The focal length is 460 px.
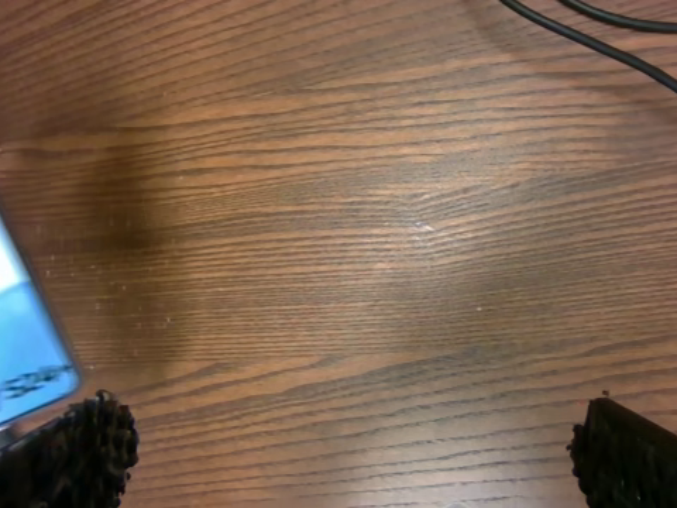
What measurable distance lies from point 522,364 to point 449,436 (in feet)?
0.194

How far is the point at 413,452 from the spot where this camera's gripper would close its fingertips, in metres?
0.193

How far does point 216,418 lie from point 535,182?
24.1cm

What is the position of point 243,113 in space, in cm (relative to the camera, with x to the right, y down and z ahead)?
(-5.9, -8.8, 28.8)

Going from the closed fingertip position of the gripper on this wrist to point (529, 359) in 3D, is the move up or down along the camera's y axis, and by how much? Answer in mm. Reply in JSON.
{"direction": "down", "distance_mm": 24}

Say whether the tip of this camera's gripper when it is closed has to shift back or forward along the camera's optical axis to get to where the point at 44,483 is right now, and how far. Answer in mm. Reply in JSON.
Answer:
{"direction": "back", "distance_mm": 24}

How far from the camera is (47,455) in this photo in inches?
2.83

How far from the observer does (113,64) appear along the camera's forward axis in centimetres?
31.1

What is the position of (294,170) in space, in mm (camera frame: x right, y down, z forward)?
(-27, -51, 281)

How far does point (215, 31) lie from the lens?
0.292m

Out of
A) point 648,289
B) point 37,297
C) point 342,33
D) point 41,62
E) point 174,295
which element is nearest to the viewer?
point 37,297

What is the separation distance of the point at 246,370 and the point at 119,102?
196mm

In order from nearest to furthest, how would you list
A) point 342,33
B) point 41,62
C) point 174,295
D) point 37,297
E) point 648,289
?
1. point 37,297
2. point 648,289
3. point 342,33
4. point 174,295
5. point 41,62

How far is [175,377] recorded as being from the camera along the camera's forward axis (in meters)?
0.303

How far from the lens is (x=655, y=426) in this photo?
75 millimetres

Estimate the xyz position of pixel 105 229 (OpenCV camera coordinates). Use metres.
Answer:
(-0.156, -0.017, 0.314)

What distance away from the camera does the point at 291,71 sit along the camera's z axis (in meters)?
0.280

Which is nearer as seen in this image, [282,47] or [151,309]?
[282,47]

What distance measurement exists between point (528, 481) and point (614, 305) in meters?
0.109

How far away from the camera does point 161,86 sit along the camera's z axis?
0.302 m

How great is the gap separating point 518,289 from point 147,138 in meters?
0.251

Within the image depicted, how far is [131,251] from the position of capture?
0.309 meters

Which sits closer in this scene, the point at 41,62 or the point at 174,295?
the point at 174,295

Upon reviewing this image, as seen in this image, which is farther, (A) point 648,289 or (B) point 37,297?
(A) point 648,289

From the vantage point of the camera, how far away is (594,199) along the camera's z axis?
239 mm

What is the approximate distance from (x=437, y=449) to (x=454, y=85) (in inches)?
8.24

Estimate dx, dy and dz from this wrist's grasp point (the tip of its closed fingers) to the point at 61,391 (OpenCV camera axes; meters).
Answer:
(-0.127, 0.026, 0.113)
